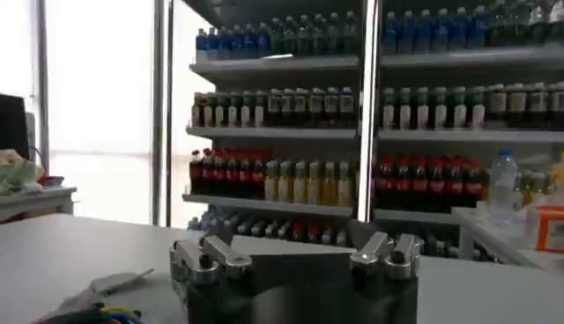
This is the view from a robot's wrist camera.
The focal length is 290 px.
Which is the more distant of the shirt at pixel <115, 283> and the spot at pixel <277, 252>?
The spot at pixel <277, 252>
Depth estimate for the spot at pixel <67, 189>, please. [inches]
~50in
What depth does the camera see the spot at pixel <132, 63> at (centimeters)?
~238cm
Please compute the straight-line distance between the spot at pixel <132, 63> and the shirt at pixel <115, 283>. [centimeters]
~243cm
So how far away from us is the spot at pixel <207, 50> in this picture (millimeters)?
~1583mm
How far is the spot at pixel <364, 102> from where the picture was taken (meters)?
~1.19m
